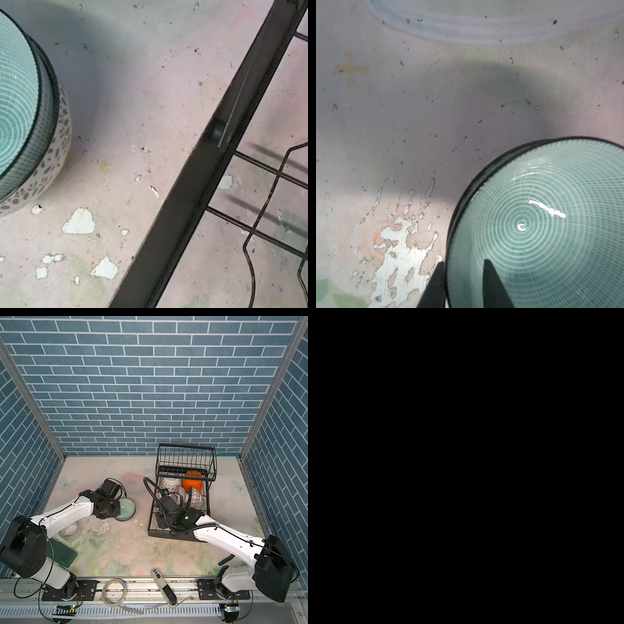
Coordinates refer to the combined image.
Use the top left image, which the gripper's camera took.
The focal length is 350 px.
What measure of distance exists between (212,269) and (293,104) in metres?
0.12

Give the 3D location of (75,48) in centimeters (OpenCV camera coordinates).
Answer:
(-5.1, -7.2, 31.4)

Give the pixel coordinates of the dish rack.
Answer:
[176, 218]

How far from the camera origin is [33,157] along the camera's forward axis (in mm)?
218

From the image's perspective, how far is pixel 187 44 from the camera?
0.942 ft

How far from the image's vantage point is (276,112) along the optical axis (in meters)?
0.24

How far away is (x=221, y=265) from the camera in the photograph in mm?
221

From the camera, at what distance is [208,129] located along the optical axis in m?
0.18

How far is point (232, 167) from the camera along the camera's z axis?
24.2 centimetres

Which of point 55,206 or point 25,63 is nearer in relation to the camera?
point 25,63

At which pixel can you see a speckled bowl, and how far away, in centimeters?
[41, 175], 22.6 centimeters

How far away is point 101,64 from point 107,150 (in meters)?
0.07

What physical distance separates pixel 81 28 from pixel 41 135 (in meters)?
0.13

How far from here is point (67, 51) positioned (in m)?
0.32

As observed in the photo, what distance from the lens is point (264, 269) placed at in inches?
8.31

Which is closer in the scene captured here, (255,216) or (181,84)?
(255,216)

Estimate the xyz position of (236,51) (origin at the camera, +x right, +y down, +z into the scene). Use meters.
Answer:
(0.064, -0.072, 0.271)

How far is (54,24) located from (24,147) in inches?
5.80

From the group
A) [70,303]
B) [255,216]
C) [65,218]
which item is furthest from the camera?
[65,218]
